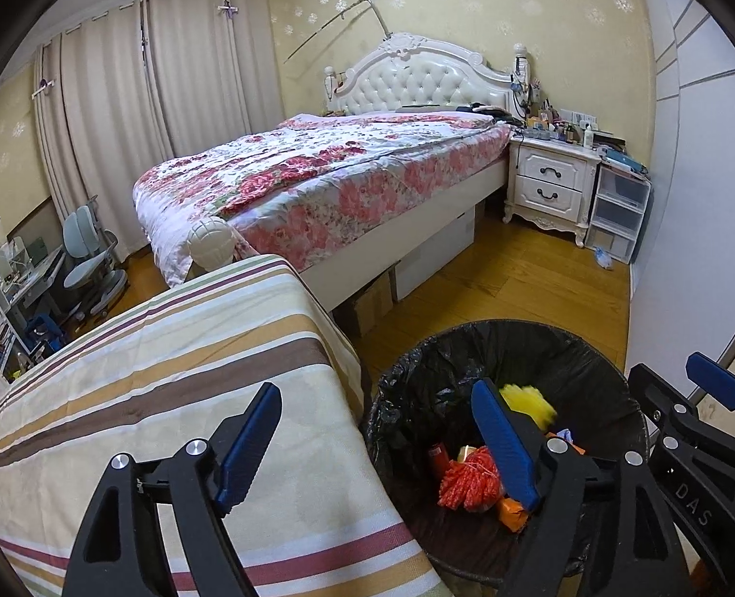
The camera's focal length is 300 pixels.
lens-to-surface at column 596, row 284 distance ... 113cm
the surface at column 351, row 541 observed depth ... 11cm
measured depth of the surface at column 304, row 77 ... 249cm
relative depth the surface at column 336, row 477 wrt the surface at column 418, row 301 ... -106cm
